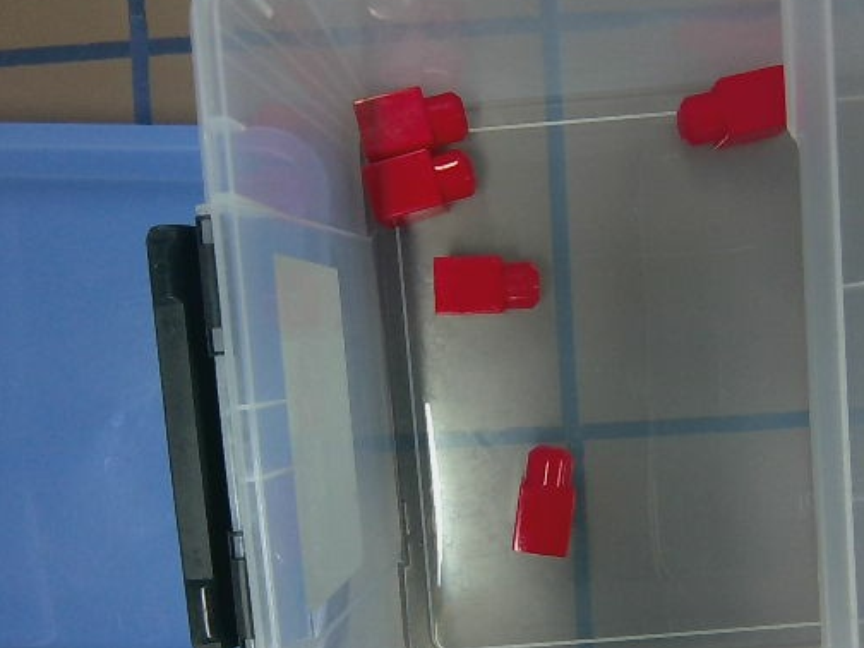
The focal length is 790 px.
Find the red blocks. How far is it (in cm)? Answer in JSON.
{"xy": [544, 499], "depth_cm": 43.7}
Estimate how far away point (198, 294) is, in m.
0.324
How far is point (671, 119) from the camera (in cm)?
45.5
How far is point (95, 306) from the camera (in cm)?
46.9
